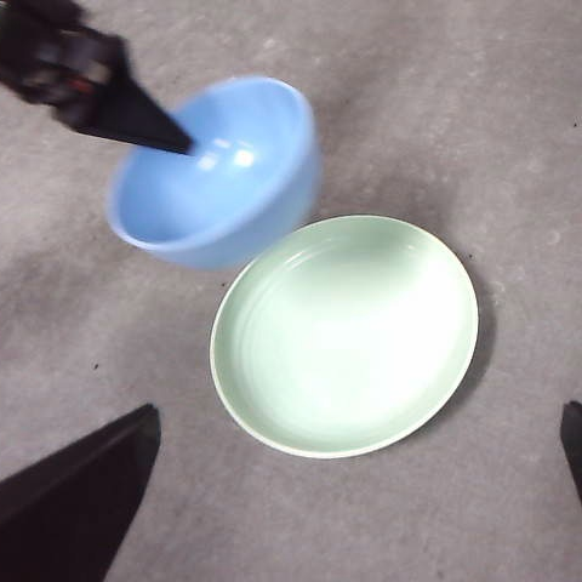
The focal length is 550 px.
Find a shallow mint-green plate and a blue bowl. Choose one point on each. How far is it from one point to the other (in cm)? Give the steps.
Shallow mint-green plate: at (343, 338), depth ≈ 41.4 cm
Blue bowl: at (206, 209), depth ≈ 37.4 cm
Difference in the image plane ≈ 13.1 cm
Depth difference = 41.4 - 37.4 = 4.0 cm
Straight-line distance = √(difference in the image plane² + depth difference²) = √(13.1² + 4.0²) = 13.7 cm
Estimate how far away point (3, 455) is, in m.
0.426
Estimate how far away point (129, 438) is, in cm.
10.8
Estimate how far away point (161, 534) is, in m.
0.368
